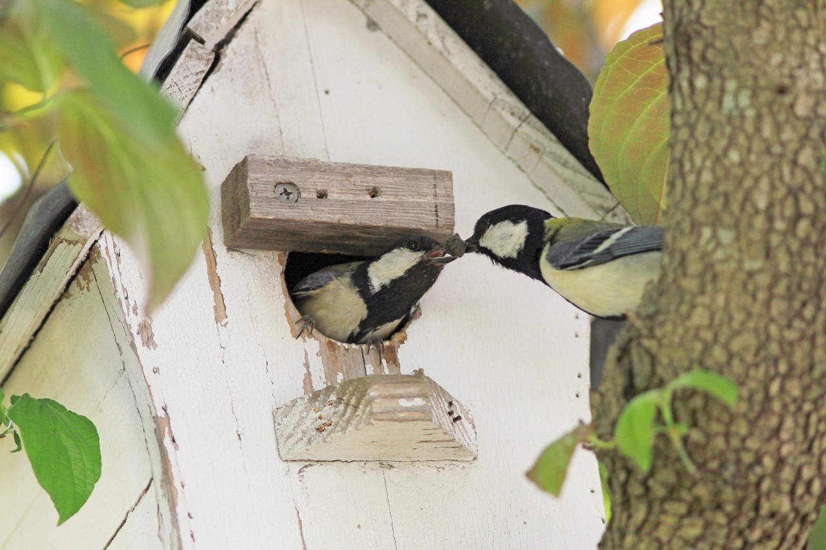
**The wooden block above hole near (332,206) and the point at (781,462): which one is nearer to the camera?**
point at (781,462)

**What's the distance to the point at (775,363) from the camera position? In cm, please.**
42.1

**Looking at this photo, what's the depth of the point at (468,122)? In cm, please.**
66.8

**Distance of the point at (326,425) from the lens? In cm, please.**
54.9

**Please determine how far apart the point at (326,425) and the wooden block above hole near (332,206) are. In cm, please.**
9.4

